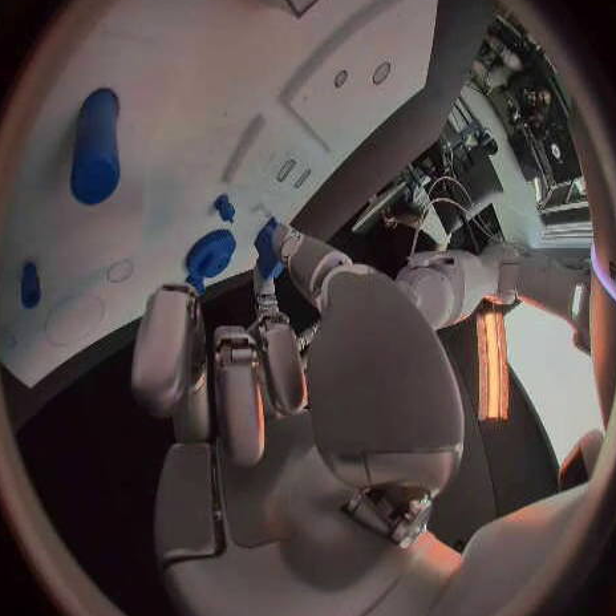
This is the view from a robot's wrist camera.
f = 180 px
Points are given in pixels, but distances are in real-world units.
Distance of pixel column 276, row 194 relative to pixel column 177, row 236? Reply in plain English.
Roughly 4.6 inches in a straight line.

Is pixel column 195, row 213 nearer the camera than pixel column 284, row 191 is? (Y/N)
Y

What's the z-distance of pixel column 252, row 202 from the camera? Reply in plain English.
I'd say 6.9 inches.

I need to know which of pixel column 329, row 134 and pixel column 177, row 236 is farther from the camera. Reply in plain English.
Pixel column 329, row 134, it's more distant.

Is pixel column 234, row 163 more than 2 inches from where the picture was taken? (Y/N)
Y

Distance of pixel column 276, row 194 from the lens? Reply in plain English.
Estimated at 7.6 inches.

